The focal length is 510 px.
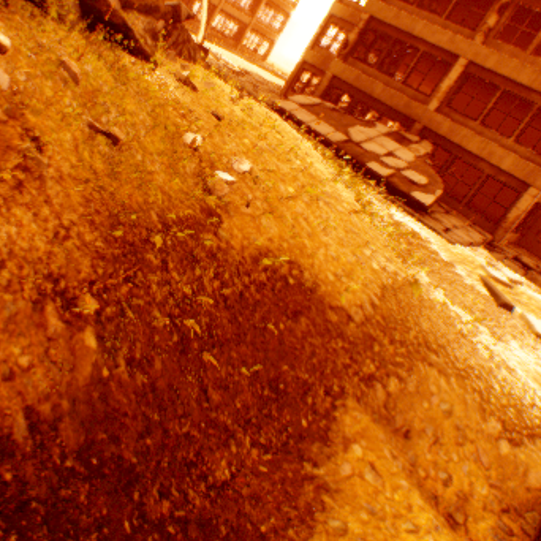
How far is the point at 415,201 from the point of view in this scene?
17.7 metres

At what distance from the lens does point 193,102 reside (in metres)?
8.66

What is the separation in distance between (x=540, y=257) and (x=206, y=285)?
21985mm

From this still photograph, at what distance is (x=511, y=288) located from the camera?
51.6 ft

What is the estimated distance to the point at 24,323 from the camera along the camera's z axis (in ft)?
13.4

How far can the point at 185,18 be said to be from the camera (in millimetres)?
14067

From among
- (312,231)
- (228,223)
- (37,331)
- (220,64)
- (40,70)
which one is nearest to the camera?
(37,331)

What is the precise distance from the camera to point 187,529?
534cm

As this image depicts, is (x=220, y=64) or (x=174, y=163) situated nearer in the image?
(x=174, y=163)

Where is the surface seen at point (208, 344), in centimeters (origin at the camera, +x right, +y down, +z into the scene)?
(-81, 86, 643)

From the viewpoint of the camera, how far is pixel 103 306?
4.96m

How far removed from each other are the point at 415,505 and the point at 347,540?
1.59m

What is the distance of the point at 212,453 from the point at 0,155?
3946 mm

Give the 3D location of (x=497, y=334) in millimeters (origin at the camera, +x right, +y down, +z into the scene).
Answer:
(4826, 1244, 12210)

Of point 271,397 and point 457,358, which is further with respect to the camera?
point 457,358

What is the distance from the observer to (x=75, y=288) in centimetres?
469

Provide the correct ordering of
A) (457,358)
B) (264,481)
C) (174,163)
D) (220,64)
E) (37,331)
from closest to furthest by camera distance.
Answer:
(37,331), (264,481), (174,163), (457,358), (220,64)

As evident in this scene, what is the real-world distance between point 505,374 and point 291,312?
503 cm

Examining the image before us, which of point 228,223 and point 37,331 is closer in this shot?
point 37,331

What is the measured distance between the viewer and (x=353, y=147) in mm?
19082

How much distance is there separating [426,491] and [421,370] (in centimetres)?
177

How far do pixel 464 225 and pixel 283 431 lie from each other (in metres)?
14.9

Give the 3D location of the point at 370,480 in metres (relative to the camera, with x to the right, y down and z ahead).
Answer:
(1.25, 2.69, 7.55)
